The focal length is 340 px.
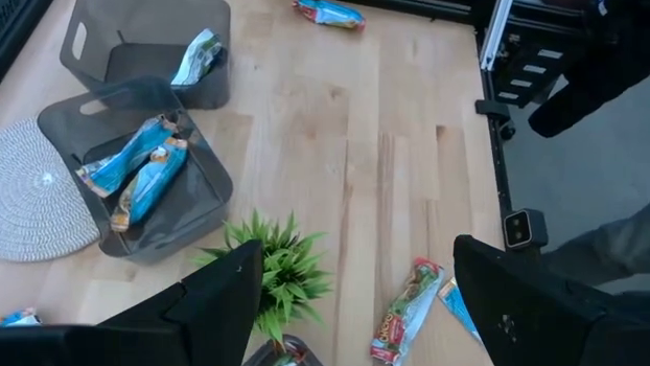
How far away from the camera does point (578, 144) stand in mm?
1740

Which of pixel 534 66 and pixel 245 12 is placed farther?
pixel 534 66

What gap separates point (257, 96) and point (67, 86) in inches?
10.54

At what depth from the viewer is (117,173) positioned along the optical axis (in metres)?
0.395

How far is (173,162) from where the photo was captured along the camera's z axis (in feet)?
1.398

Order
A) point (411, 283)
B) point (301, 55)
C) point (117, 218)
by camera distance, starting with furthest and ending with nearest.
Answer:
point (301, 55) > point (411, 283) > point (117, 218)

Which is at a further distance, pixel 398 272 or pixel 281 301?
pixel 398 272

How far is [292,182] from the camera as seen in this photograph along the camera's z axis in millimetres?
463

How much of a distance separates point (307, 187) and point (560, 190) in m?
1.616

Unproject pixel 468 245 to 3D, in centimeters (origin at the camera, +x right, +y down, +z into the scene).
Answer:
(4.1, 1.8, 9.6)

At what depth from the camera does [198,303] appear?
0.065 meters

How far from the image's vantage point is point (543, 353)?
0.068 m

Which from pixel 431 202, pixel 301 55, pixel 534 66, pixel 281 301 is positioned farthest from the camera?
pixel 534 66

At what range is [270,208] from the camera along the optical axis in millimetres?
442

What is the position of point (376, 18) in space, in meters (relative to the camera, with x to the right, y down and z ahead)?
(0.096, -0.306, 0.632)

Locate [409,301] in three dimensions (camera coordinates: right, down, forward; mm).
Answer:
(100, 141, 400)

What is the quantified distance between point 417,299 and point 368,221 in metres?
0.115

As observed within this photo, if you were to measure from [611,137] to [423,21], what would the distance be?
69.78 inches

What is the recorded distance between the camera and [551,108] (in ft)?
4.027

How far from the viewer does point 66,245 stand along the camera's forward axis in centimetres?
38.4

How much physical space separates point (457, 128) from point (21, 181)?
60.6 centimetres

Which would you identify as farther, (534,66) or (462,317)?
(534,66)

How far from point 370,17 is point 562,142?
1.588 meters
